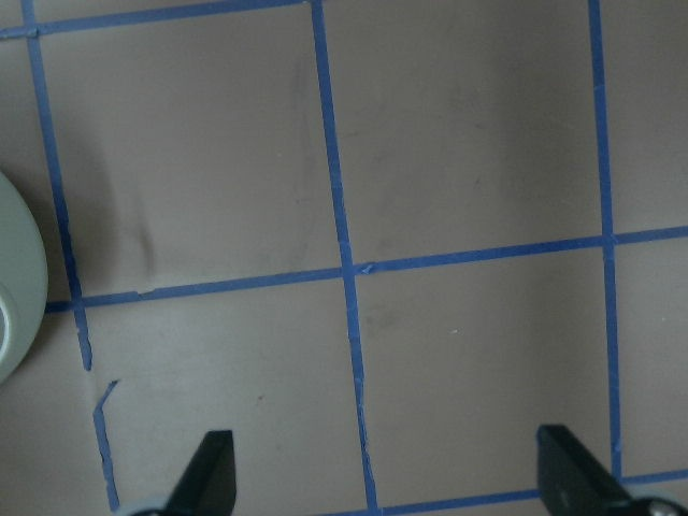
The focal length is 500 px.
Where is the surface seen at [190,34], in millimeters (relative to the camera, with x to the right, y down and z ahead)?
(-129, -188, 416)

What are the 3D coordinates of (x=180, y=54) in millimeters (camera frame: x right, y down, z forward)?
(-139, -173, 418)

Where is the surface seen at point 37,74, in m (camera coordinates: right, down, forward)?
(-0.260, -0.156, 0.418)

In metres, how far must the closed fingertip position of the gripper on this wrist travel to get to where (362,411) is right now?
0.318

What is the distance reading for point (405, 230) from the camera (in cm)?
44.4

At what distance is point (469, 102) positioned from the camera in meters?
0.428

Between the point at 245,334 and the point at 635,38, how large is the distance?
1.398 ft

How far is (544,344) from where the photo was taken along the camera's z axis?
46.2 centimetres

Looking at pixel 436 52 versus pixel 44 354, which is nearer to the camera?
pixel 436 52

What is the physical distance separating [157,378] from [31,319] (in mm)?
116

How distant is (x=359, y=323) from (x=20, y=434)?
1.092 ft

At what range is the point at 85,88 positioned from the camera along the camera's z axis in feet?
1.379

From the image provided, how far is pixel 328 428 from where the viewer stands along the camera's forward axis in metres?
0.469

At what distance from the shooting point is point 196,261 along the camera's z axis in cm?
44.3

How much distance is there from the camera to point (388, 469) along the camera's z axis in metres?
0.476

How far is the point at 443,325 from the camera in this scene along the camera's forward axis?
18.00 inches

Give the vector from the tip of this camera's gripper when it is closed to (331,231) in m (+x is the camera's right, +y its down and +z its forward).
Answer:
(-0.024, -0.083, 0.282)

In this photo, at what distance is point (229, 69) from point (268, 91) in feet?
0.121

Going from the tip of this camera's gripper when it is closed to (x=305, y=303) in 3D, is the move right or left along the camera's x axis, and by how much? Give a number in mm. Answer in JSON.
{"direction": "left", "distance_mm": 48}

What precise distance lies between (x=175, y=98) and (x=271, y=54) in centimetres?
8.9

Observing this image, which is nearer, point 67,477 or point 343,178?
point 343,178

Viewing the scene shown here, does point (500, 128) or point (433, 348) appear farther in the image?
point (433, 348)

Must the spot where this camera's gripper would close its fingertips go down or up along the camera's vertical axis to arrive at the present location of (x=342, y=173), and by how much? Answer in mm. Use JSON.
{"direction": "up", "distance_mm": 133}

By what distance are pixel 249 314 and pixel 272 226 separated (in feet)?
0.272

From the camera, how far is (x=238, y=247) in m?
0.443
